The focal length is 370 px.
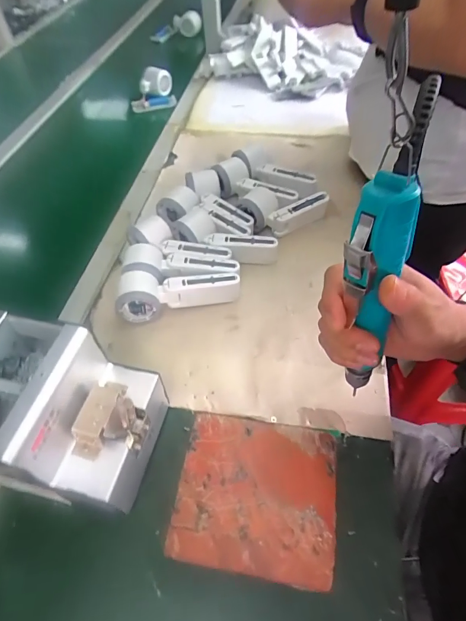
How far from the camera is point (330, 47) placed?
1.00 m

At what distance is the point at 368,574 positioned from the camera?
33.6 centimetres

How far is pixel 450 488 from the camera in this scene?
443 mm

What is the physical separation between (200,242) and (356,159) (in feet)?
1.13

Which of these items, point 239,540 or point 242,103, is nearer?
point 239,540

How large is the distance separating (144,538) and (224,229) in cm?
40.4

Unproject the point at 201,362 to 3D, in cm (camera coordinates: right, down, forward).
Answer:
(-3.9, 6.6, 47.4)

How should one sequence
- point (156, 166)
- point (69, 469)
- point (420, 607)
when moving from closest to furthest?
point (69, 469) → point (420, 607) → point (156, 166)

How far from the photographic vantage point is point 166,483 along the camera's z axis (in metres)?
0.39

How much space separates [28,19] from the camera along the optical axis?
139.6 centimetres

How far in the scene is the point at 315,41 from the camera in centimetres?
102.6

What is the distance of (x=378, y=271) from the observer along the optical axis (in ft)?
0.80

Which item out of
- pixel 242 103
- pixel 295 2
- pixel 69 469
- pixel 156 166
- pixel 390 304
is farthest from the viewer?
pixel 242 103

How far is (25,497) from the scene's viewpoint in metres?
0.36

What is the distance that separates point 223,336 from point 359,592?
298mm

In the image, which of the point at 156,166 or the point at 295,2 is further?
the point at 156,166

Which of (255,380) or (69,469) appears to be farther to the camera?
(255,380)

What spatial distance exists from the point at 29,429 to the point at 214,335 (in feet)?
0.84

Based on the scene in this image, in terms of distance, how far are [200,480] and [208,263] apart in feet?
0.92

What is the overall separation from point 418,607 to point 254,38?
45.82 inches

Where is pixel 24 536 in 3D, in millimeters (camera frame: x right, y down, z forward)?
(-194, 210, 348)

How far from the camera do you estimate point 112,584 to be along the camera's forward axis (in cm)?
33.6

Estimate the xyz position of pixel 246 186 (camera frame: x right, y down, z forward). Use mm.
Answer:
(22, -207, 624)
